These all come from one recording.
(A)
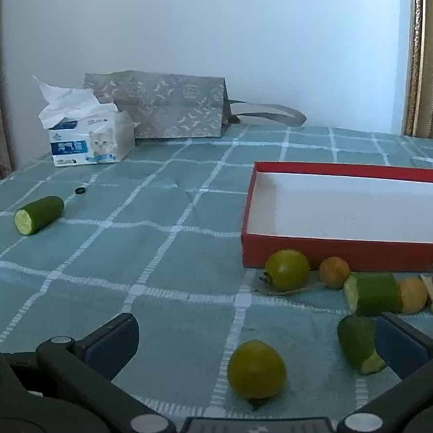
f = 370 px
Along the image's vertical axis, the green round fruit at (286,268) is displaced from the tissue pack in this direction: down.
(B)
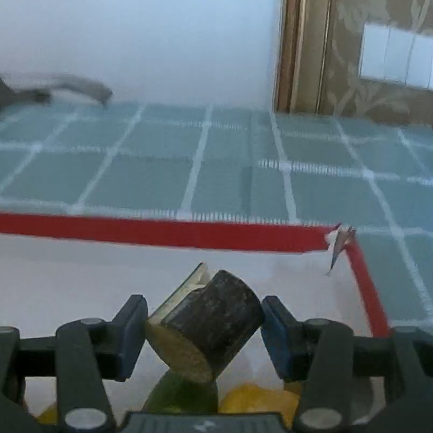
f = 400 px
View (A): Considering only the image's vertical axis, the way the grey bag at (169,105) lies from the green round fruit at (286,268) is up.
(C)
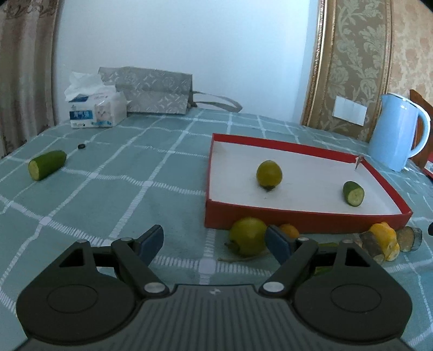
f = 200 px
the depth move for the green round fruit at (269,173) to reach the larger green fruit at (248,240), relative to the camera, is closer
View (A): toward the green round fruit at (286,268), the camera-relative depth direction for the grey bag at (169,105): closer
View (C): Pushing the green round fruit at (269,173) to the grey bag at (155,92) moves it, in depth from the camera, farther
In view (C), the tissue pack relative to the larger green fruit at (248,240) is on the left.
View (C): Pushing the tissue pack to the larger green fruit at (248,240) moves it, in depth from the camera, closer
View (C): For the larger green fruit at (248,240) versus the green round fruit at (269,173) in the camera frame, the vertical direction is down.
